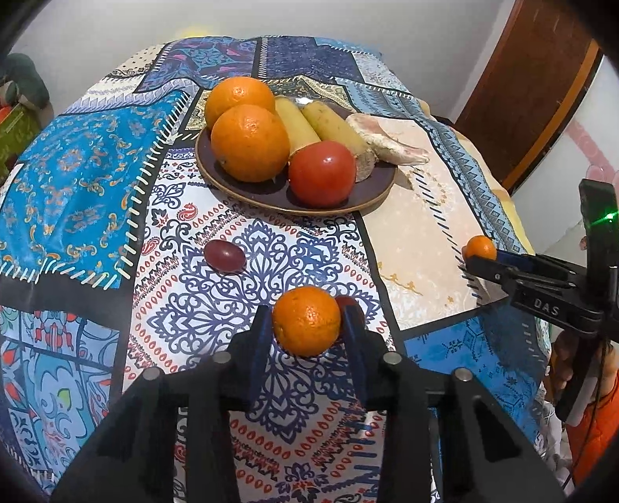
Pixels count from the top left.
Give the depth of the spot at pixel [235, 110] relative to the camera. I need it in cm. 14.5 cm.
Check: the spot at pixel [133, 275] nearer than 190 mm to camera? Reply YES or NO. YES.
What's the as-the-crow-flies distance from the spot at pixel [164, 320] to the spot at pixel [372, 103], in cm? 42.8 cm.
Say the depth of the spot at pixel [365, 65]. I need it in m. 0.409 m.
